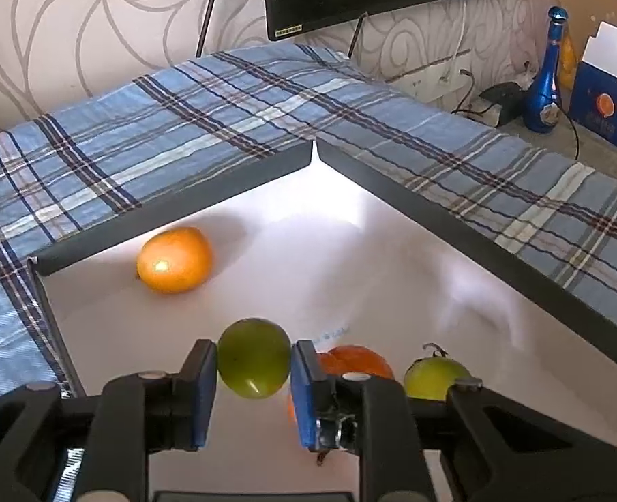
[INFO] closest to lens, the point at (534, 224) or the point at (324, 44): point at (534, 224)
[INFO] closest to lens, the point at (483, 194) or the point at (478, 322): point at (478, 322)
[INFO] closest to lens, the point at (350, 47) or the point at (2, 2): point at (2, 2)
[INFO] distance camera to the point at (394, 134) (mm): 376
[INFO] 3D distance between the point at (324, 44) and the point at (2, 2) (mm): 488
